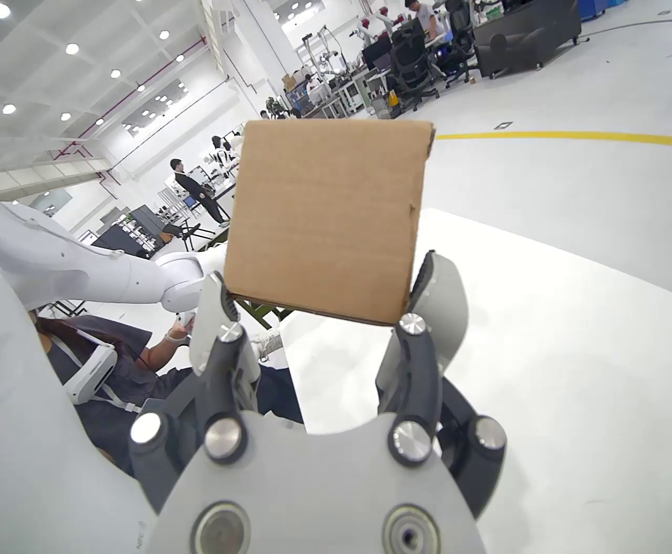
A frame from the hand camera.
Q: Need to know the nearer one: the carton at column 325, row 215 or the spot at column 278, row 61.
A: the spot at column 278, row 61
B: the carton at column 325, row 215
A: B
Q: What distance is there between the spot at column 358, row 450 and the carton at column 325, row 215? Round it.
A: 3 inches.
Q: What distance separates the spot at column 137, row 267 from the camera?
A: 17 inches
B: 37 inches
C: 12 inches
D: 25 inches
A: A
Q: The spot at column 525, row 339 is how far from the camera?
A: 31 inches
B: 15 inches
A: B
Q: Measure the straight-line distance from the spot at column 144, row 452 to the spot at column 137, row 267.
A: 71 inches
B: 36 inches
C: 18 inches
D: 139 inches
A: C
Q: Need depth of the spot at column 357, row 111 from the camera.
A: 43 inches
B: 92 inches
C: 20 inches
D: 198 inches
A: D
